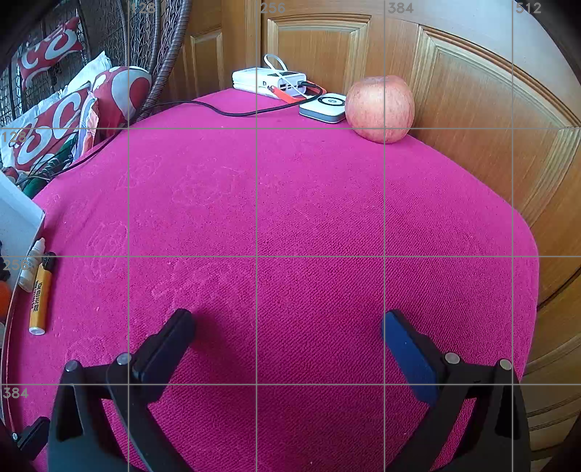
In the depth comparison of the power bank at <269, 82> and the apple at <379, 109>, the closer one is the apple.
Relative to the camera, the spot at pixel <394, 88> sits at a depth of 16.7 cm.
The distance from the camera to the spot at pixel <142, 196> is 17.2 cm.
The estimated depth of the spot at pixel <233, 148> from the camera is 21.4 cm.
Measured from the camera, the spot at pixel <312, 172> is 18.6 cm away.
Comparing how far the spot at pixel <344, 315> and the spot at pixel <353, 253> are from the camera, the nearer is the spot at pixel <344, 315>.
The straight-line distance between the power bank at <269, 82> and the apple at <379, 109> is 21.5 cm.
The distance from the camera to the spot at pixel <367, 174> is 18.5 cm.
